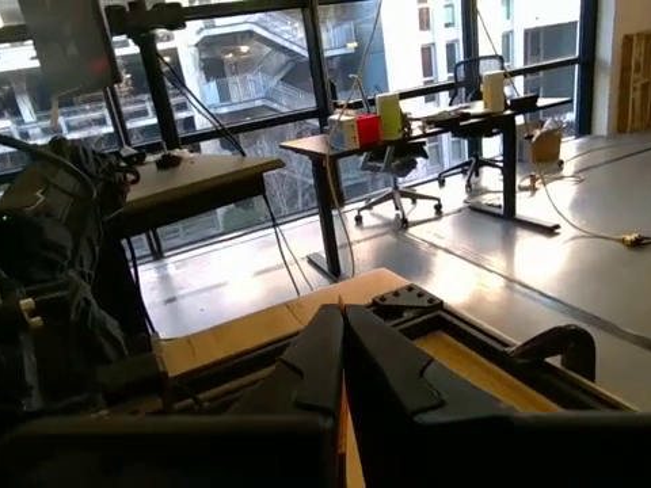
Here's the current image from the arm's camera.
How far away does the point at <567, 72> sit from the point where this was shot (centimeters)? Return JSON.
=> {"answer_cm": 455.4}
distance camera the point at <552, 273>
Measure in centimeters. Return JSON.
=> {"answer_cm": 227.5}
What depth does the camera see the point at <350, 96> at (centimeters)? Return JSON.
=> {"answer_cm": 340.7}
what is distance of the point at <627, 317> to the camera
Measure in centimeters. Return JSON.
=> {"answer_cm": 184.7}
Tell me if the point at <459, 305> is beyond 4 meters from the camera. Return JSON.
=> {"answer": false}
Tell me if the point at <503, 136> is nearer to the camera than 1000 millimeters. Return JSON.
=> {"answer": false}
